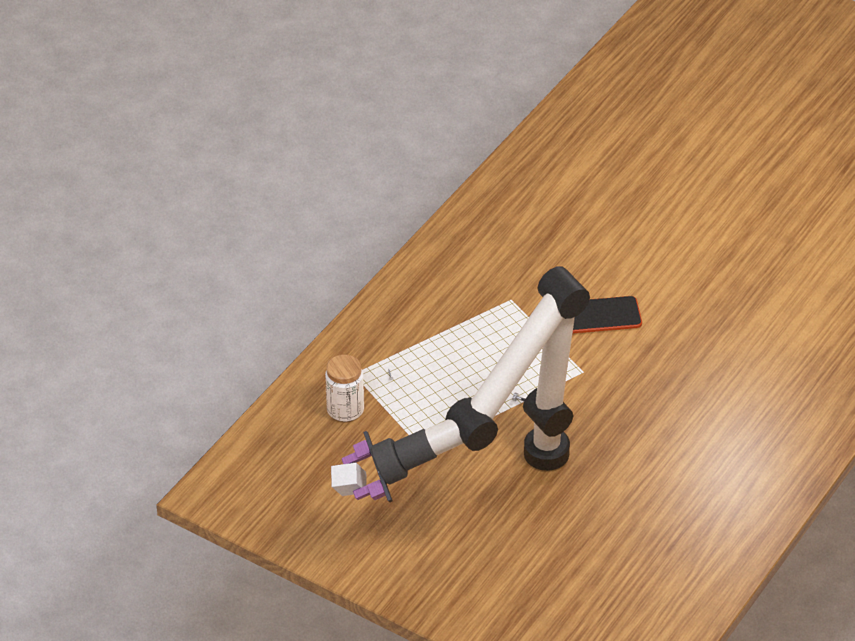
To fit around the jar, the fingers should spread 6 cm.
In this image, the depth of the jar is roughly 480 cm.
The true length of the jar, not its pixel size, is 11 cm.
